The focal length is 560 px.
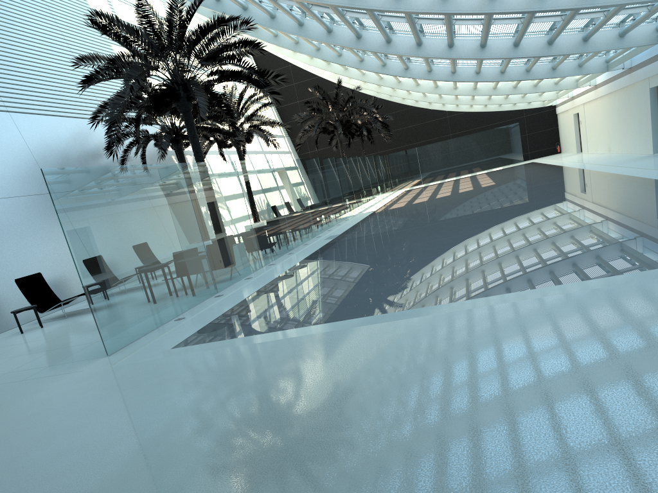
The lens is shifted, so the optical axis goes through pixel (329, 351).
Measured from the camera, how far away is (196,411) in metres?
4.95

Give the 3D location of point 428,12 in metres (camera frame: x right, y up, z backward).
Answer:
(2.08, 7.04, -11.65)

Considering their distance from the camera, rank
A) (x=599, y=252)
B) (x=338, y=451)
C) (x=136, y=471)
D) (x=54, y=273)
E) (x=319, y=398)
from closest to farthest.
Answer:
1. (x=338, y=451)
2. (x=136, y=471)
3. (x=319, y=398)
4. (x=599, y=252)
5. (x=54, y=273)

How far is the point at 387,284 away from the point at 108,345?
4.26 meters

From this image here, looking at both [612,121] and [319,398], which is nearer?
[319,398]

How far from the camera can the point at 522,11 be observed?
37.0 ft

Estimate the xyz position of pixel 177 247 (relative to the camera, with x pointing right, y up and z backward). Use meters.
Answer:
(-2.80, 1.91, -10.37)

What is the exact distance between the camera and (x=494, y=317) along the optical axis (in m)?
5.63

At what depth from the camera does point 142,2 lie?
40.3 ft

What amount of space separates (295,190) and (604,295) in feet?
45.5

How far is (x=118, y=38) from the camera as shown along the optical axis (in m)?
13.3

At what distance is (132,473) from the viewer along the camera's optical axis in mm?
4007

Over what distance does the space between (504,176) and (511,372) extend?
2726cm

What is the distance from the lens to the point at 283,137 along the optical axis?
4169cm

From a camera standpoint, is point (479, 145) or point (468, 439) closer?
point (468, 439)

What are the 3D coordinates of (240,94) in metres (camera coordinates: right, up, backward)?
(-3.77, 10.85, -23.72)

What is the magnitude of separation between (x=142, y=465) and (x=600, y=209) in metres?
10.3

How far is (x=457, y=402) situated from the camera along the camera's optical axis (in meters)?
3.91

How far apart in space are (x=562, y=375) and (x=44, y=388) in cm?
616

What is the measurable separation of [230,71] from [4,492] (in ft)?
42.7

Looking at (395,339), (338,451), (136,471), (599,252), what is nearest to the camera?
(338,451)

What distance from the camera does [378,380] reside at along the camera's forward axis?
184 inches

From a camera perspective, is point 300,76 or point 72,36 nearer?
point 72,36
